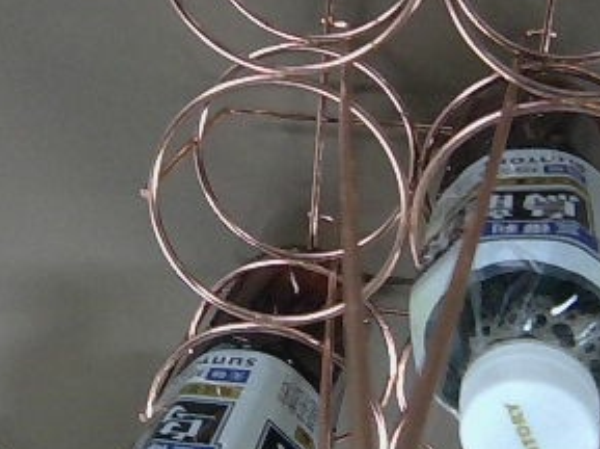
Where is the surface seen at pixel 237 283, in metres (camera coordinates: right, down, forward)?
(-0.028, 0.026, 0.434)

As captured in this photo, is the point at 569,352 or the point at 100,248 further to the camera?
the point at 100,248

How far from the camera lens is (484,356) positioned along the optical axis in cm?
24.4

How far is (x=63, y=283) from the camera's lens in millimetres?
480

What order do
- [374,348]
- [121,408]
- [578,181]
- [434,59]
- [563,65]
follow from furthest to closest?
[121,408] → [374,348] → [434,59] → [563,65] → [578,181]

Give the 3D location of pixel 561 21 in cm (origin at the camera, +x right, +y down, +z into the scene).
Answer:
(10.9, -8.5, 40.7)

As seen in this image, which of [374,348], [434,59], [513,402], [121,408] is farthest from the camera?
[121,408]

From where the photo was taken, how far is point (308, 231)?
45.3cm

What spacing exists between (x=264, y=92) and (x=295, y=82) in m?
0.02

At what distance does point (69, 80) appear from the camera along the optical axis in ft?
1.46

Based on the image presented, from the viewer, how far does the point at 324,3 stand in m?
0.42

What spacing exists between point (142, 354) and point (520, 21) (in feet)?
0.79

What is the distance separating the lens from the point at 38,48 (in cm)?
44.0

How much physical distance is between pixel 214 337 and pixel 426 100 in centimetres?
13.8

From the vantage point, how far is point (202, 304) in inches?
18.36

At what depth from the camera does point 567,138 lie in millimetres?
333

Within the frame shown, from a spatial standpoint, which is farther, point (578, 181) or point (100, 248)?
point (100, 248)

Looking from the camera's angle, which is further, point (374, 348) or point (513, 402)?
point (374, 348)

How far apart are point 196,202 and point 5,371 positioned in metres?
0.14

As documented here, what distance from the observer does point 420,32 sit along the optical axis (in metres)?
0.41

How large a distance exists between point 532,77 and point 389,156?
0.08 metres

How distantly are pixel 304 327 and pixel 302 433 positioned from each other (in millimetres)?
60

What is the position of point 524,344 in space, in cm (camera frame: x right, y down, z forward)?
(5.4, 2.9, 24.1)
